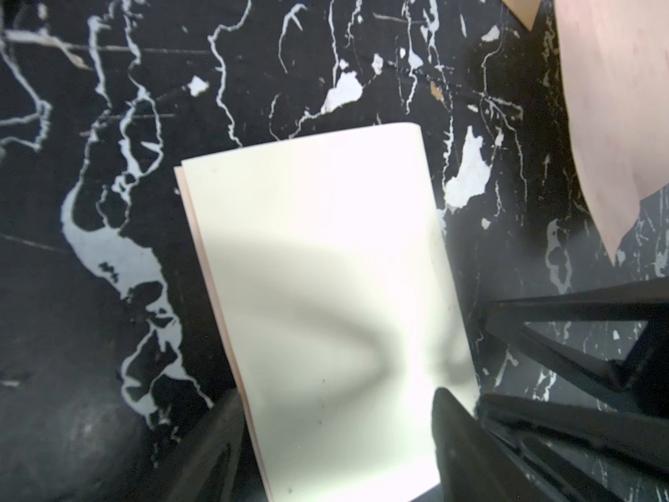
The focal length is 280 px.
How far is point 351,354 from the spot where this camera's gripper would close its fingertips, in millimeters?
20

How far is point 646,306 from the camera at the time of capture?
0.323 ft

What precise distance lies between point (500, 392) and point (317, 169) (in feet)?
0.47

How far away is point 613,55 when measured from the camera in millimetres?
189

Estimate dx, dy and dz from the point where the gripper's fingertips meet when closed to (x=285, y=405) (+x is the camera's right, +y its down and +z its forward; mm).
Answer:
(-19, 5, 8)

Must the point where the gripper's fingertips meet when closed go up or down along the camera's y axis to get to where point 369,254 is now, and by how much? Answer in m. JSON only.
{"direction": "up", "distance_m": 0.047}

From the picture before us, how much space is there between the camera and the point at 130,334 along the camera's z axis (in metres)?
0.09

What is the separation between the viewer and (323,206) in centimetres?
11.1

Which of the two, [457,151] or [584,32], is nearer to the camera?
[457,151]

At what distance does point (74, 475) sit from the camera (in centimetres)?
8.3

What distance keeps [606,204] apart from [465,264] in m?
0.10

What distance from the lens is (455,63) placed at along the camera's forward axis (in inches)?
5.44

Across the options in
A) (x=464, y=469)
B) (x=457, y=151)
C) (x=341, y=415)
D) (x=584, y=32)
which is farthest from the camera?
(x=584, y=32)

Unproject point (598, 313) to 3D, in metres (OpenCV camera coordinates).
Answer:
(0.100, 0.022, 0.106)

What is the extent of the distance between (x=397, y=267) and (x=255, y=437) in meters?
0.08

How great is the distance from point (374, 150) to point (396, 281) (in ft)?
0.18

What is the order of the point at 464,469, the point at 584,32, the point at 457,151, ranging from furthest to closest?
the point at 584,32
the point at 457,151
the point at 464,469

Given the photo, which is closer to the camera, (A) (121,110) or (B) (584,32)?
(A) (121,110)

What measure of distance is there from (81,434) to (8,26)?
11.0 cm

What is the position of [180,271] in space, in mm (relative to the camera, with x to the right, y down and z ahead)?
(-51, 6, 93)

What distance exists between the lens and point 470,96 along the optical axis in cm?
14.1

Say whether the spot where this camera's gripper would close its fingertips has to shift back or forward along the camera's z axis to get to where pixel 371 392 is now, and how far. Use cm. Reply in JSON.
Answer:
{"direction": "forward", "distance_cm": 2.1}

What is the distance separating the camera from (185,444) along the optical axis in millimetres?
71

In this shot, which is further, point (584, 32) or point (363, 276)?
point (584, 32)

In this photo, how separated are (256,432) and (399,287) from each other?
76 mm

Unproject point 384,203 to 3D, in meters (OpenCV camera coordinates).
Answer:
(0.022, -0.019, 0.122)

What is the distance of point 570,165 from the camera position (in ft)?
0.57
